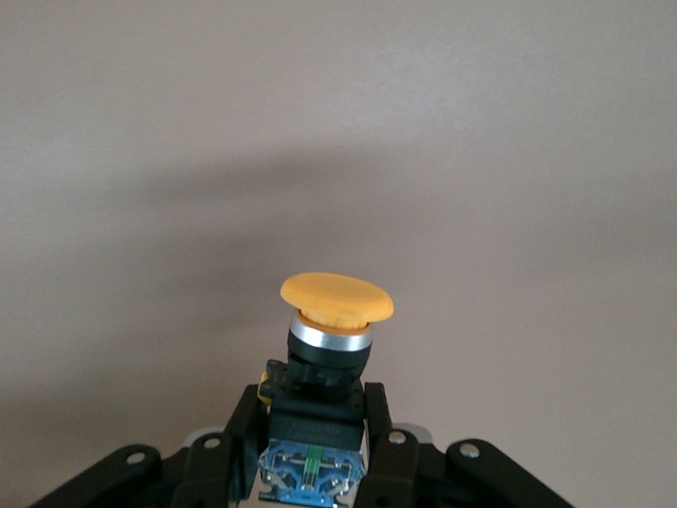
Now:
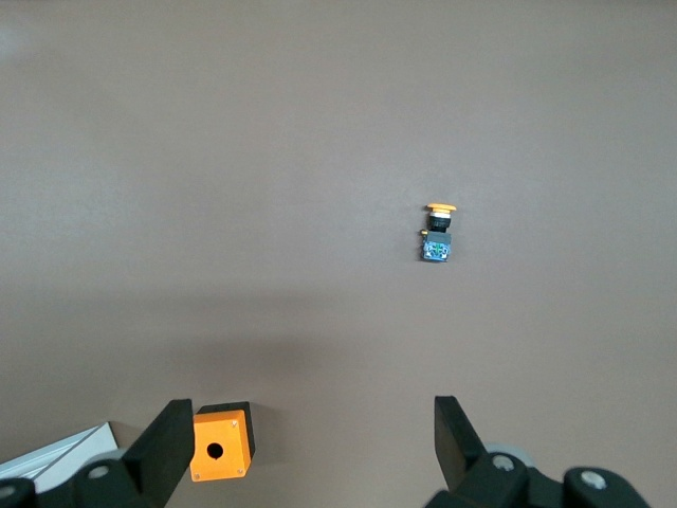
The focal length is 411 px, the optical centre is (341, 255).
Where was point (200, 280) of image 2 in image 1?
[83, 326]
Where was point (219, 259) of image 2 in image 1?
[101, 292]
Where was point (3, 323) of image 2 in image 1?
out of view
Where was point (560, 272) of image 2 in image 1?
[638, 233]
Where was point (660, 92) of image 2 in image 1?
out of view
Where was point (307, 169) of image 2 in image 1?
[198, 127]
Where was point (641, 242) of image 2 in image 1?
out of view
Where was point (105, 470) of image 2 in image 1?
on the gripper
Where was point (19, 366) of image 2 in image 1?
out of view
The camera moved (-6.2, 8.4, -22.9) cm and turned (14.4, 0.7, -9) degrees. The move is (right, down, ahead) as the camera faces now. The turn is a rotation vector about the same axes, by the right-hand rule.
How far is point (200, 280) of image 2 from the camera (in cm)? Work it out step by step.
Same point in image 1: (83, 326)
Lens distortion: small
Corrected for the turn = (83, 326) rotated by (-14.4, -0.7, 9) degrees = (41, 394)
Shift in x = 41 − 200 = -159 px
Pixels from centre = 41 − 341 = -300 px
Depth = (focal length × move right − pixels from centre × move ahead) ÷ shift = (411 × (-6.2) − (-300) × (-22.9)) ÷ (-159) = (-2548.2 − 6870) ÷ (-159) = -9418.2 ÷ (-159) = 59.2 cm
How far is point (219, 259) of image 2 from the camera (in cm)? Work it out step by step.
Same point in image 1: (101, 292)
Lens distortion: small
Corrected for the turn = (101, 292) rotated by (-14.4, -0.7, 9) degrees = (72, 359)
Shift in x = 72 − 219 = -147 px
Pixels from centre = 72 − 341 = -269 px
Depth = (focal length × move right − pixels from centre × move ahead) ÷ shift = (411 × (-6.2) − (-269) × (-22.9)) ÷ (-147) = (-2548.2 − 6160.1) ÷ (-147) = -8708.3 ÷ (-147) = 59.2 cm
